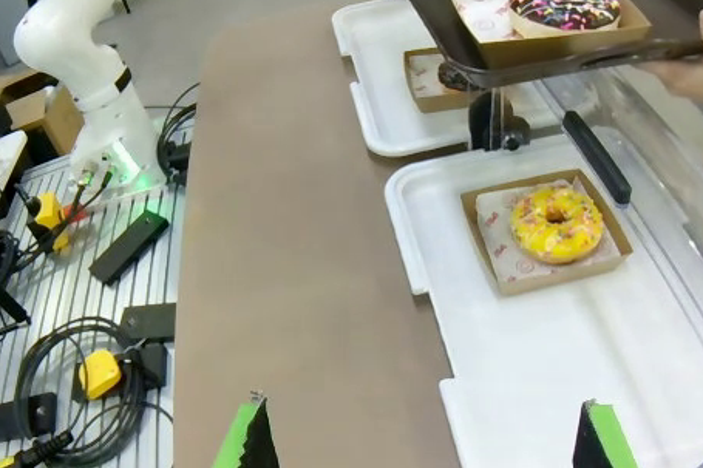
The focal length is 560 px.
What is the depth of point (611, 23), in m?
0.434
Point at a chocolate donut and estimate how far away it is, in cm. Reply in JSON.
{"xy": [558, 2], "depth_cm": 44.7}
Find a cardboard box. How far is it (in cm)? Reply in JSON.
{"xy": [578, 271], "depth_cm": 53.0}
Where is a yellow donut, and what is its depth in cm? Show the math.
Location: (558, 226)
Opposite edges: (510, 225), (603, 225)
Size in pixels = 603 - 510 = 93 px
Actual size ≈ 9.6 cm
Depth = focal length · actual size / size in pixels = 560 · 9.6 / 93 = 57.8 cm
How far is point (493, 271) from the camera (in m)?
0.555
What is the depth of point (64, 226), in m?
0.865
